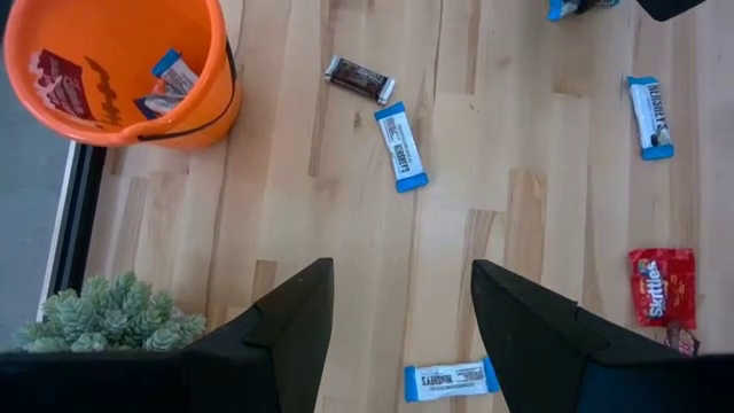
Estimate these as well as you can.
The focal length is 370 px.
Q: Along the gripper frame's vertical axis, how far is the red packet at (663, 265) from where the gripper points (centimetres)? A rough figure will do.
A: The TCP, moving up or down in the gripper's own frame to center on the red packet at (663, 265), needs to go 13 centimetres down.
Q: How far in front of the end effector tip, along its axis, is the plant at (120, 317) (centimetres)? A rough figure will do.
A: That'd be 15 centimetres.
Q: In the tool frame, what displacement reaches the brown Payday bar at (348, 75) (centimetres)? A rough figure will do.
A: The gripper should go 4 centimetres left, 6 centimetres up and 35 centimetres forward.
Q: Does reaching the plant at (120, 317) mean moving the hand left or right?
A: Pretty sure it's left.
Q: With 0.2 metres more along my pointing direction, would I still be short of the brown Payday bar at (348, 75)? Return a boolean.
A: true
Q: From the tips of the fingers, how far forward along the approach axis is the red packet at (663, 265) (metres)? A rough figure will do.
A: Something like 0.25 metres.
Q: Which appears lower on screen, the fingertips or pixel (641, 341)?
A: In the picture, pixel (641, 341) appears lower than the fingertips.
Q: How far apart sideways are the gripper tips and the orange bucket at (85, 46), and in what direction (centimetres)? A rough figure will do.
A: Should be 28 centimetres left.
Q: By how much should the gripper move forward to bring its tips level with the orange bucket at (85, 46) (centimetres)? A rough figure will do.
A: Looks like 27 centimetres.
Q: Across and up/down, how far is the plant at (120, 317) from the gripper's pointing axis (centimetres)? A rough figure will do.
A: To center the plant at (120, 317) on the tool axis, the gripper moves 21 centimetres left and 12 centimetres down.
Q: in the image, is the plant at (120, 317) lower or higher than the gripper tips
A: In the image, the plant at (120, 317) appears lower than the gripper tips.
